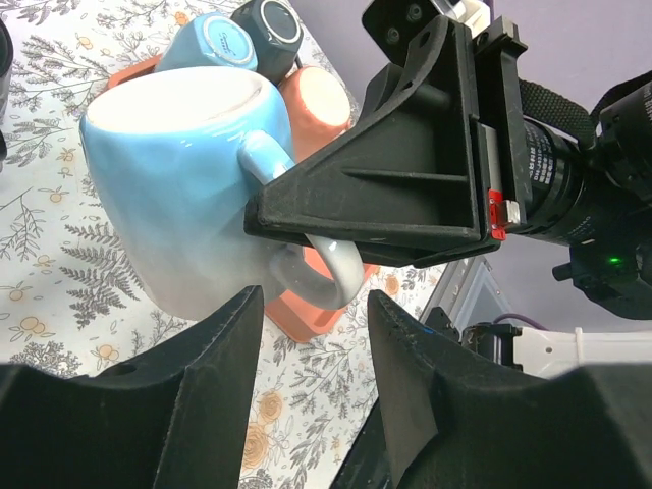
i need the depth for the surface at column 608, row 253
22.3 centimeters.

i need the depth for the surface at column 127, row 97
15.9 centimeters.

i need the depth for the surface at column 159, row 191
14.0 centimeters.

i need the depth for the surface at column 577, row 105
18.3 centimeters.

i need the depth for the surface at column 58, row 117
36.2 centimeters.

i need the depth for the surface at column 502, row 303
77.9 centimeters.

